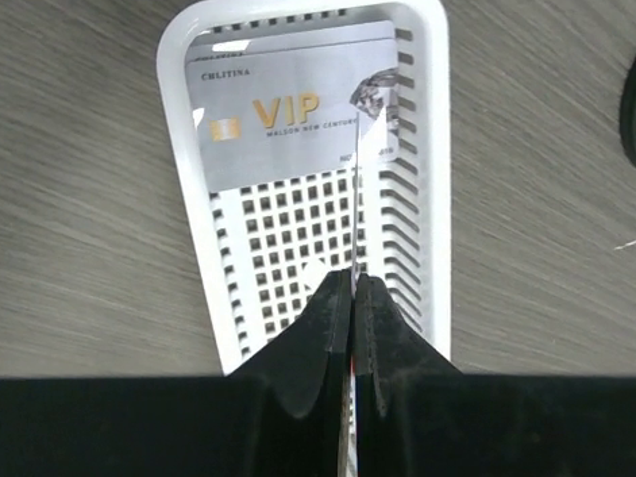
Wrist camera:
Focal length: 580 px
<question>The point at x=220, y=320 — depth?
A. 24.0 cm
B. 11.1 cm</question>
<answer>A</answer>
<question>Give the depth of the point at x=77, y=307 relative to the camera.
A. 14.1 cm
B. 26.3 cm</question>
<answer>B</answer>
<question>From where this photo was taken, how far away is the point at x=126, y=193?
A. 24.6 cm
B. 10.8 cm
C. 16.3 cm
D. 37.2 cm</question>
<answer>A</answer>
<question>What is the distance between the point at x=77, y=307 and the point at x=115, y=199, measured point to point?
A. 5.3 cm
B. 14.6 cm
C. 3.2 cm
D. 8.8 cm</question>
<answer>A</answer>
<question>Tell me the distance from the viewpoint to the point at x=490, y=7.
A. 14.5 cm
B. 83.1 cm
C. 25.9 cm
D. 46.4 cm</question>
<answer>C</answer>
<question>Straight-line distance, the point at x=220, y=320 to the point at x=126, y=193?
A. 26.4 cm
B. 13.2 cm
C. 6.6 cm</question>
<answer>C</answer>
